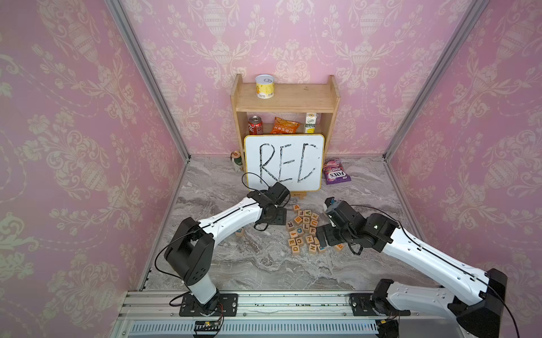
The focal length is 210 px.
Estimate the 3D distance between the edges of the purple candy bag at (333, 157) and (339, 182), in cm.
15.2
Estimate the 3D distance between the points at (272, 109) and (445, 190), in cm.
76.9
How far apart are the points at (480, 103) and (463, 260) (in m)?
0.56
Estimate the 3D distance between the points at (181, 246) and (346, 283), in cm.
63.3
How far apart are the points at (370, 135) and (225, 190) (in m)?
0.84
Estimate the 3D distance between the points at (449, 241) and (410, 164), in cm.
39.4
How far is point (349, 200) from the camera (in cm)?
104.0
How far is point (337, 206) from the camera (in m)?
0.57
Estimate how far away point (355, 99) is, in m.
0.99
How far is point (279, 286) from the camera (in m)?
0.80
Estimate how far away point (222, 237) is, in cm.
50.9
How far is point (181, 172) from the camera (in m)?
1.22
